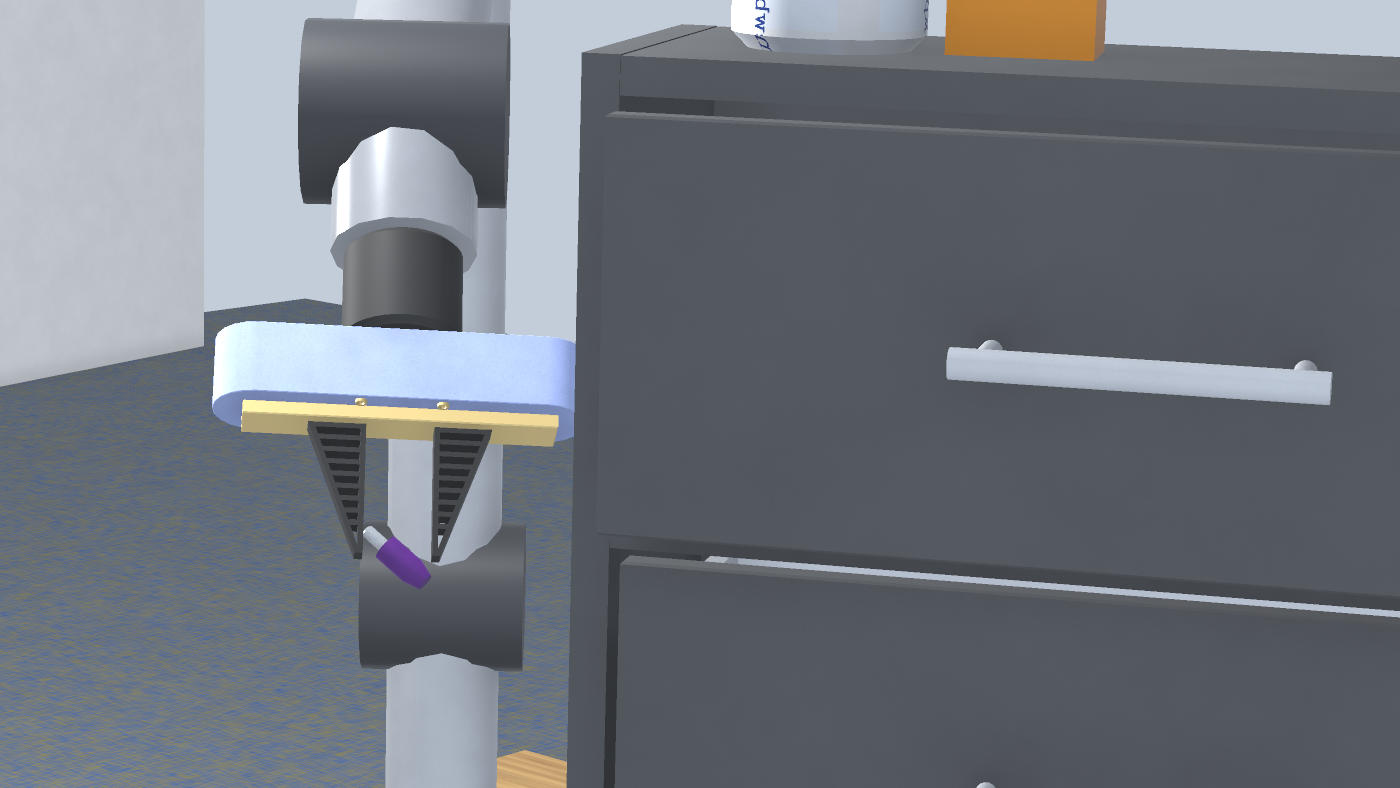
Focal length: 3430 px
[INFO] est. distance pixel (1245, 286) to the plug located at (398, 559): 0.40 m
[INFO] Distance (pixel (695, 653), pixel (710, 61)): 0.22 m
[INFO] pixel (1018, 634) camera depth: 1.24 m
[INFO] distance from camera to the plug located at (398, 559): 1.40 m
